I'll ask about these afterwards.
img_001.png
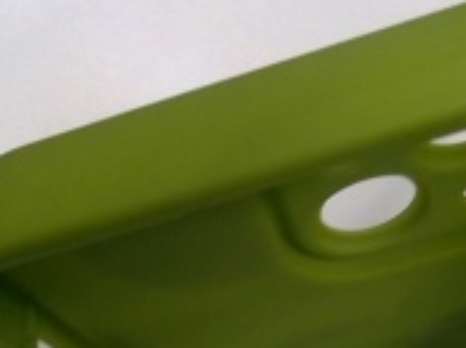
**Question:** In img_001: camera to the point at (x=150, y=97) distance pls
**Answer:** about 28.0 cm

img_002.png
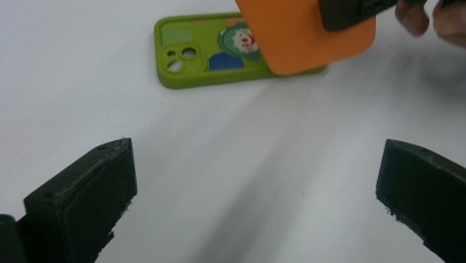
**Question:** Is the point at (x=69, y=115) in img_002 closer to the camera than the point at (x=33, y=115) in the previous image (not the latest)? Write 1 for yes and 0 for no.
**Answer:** 1

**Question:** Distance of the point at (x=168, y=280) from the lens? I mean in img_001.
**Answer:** about 7.2 cm

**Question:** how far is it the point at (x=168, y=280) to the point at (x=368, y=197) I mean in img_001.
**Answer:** about 21.4 cm

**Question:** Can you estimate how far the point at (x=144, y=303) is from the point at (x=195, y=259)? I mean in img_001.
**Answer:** about 1.1 cm

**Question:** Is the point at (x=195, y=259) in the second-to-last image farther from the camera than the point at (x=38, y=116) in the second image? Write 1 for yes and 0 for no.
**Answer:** 0

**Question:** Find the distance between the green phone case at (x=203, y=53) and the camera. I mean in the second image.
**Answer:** about 20.1 cm

